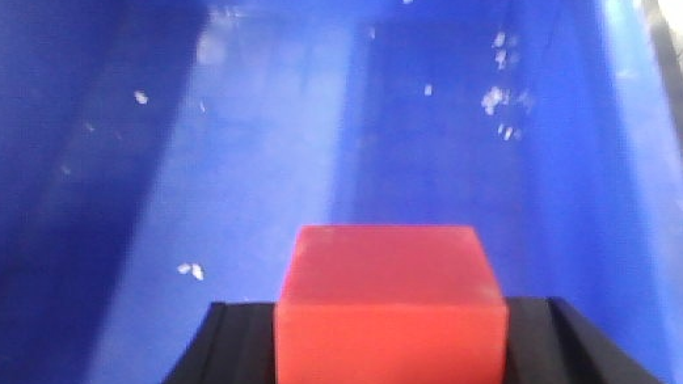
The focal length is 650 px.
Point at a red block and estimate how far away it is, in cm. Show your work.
Pixel: (392, 312)
Opposite edges: (277, 361), (502, 361)
Size in the image = 502 - 277 = 225 px
Physical size ≈ 3.3 cm
Distance from the camera = focal length · physical size / size in the image = 650 · 3.3 / 225 = 9.5 cm
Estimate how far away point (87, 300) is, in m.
0.370
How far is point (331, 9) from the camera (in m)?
0.511
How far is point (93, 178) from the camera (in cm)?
42.1
